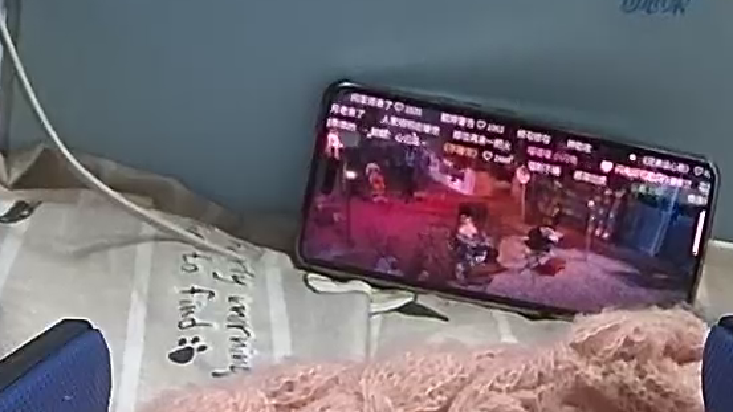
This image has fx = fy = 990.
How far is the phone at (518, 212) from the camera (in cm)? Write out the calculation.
Real size ≈ 15.9 cm
Edges: (309, 172), (703, 248)
Apparent size = √((703 − 309)² + (248 − 172)²) = 401 px
Depth = focal length × real size / apparent size = 990 × 15.9 / 401 = 39.3 cm
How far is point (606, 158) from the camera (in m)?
0.38
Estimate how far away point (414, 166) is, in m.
0.38
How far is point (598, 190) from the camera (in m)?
0.38
